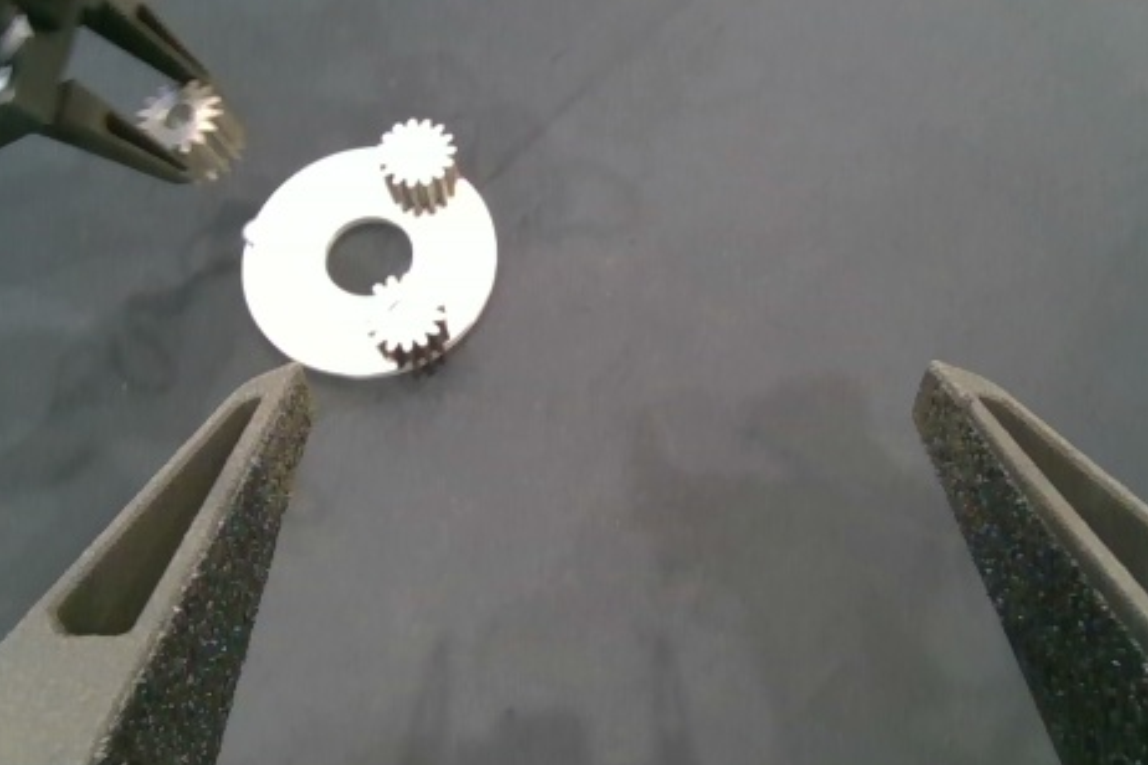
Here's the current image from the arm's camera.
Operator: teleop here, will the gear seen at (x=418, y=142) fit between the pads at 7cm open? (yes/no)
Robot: yes
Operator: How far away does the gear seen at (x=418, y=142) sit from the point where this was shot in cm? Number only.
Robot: 42.6
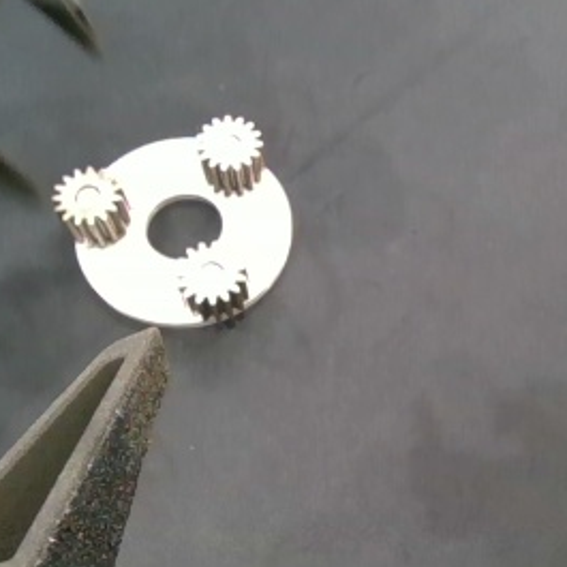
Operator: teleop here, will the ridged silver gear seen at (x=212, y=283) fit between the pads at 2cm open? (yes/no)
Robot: no
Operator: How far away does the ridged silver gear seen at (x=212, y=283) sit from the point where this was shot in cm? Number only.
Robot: 40.9
